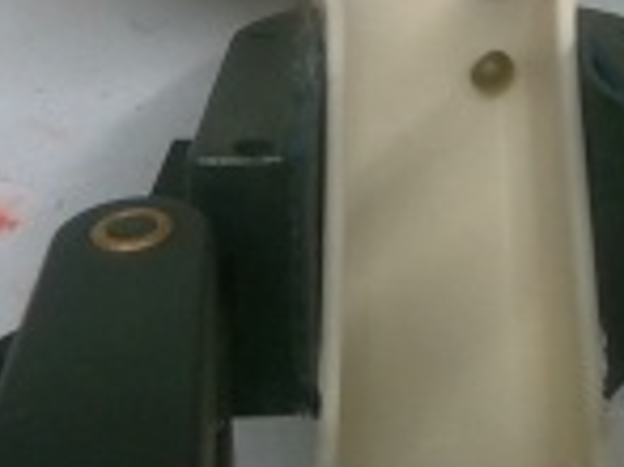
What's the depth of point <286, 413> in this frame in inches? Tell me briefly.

Depth: 3.1 inches.

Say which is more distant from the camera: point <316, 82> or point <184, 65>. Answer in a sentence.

The more distant is point <184, 65>.

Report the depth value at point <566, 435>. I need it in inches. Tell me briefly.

3.7 inches.

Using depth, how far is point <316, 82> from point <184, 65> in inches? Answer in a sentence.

I'd say 1.3 inches.

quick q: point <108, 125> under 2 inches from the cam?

No

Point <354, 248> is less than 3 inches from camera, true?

No

